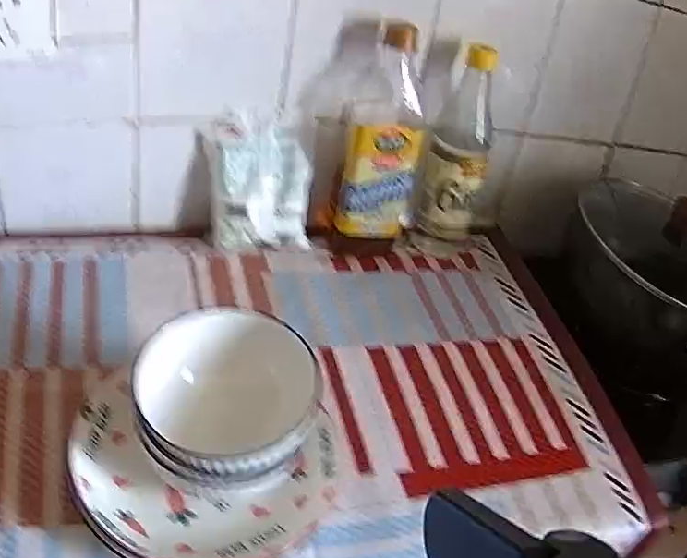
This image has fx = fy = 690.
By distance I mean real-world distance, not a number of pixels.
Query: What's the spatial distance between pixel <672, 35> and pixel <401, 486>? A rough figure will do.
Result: ~66 cm
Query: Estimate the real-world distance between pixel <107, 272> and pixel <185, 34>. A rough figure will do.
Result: 25 cm
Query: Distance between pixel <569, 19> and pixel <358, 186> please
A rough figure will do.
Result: Straight line: 32 cm.
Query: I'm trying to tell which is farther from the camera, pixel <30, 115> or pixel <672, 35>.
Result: Pixel <672, 35> is further.
